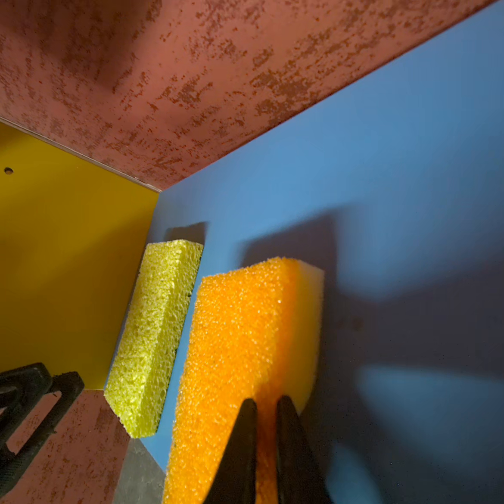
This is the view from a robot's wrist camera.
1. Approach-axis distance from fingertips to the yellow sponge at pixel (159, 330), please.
approximately 3.4 in
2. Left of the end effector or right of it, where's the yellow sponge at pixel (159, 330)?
left
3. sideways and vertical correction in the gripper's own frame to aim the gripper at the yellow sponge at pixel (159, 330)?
2.7 in left, 1.6 in down
